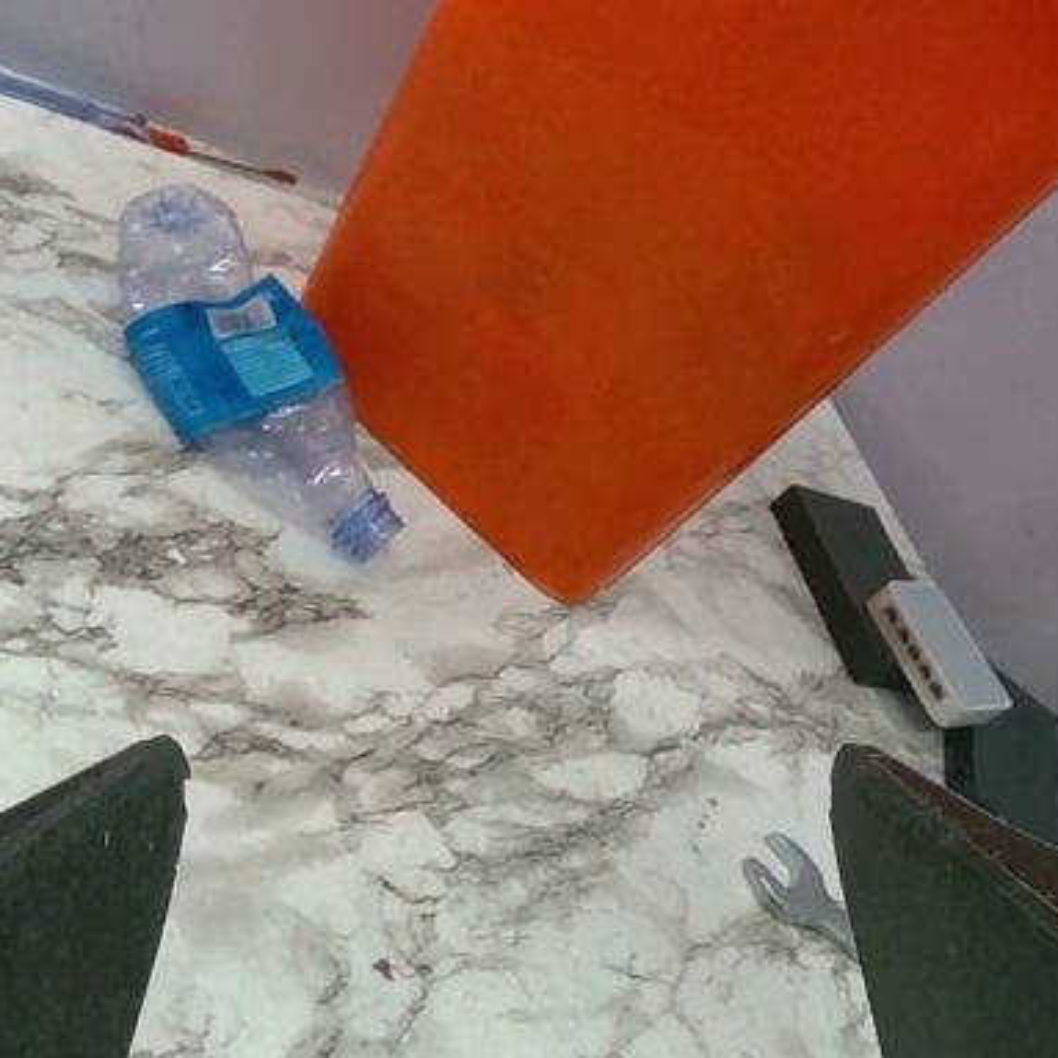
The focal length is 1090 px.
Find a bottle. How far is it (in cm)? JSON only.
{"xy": [244, 371], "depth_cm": 52.2}
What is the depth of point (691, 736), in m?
0.598
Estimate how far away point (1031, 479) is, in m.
0.873
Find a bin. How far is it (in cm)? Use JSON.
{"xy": [661, 189], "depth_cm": 45.5}
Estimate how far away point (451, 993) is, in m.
0.423
